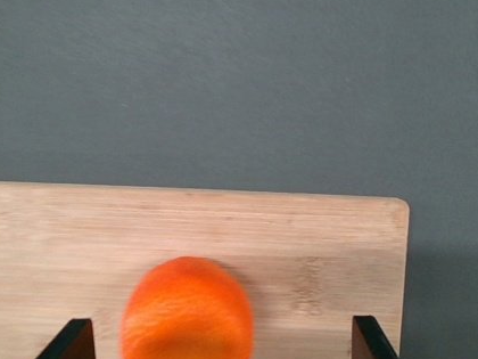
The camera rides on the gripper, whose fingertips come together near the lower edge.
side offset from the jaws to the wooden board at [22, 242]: left by 5.0 in
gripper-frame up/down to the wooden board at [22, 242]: up by 0.6 in
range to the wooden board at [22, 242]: 10.4 in
